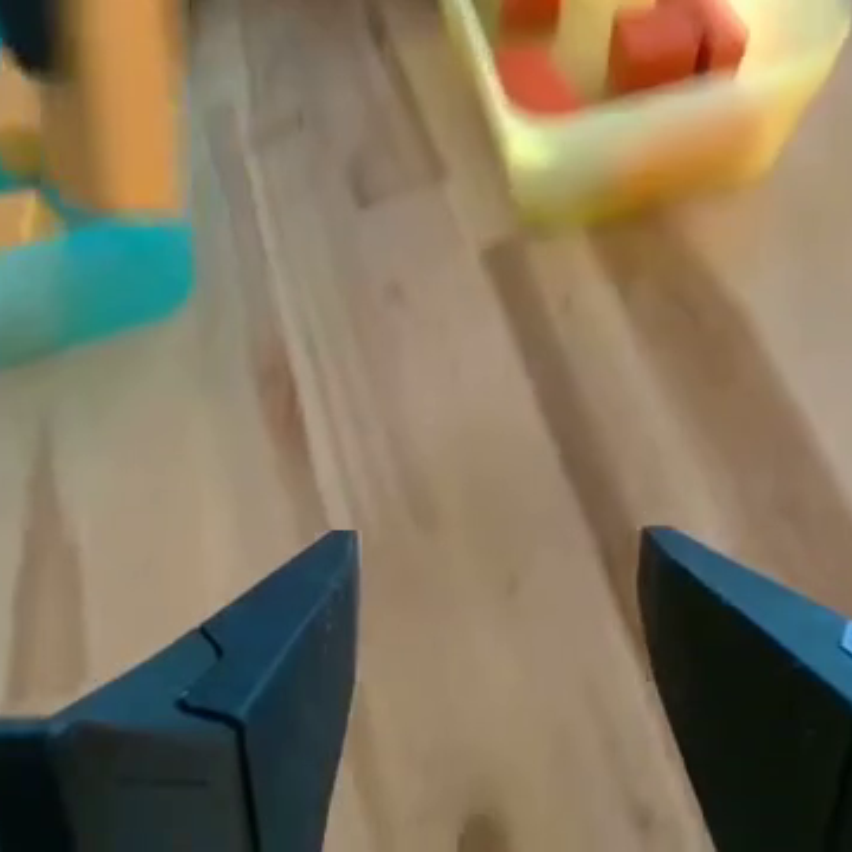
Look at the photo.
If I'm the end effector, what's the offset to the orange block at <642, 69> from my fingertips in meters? 0.078 m right, 0.084 m up and 0.260 m forward in the hand's frame.
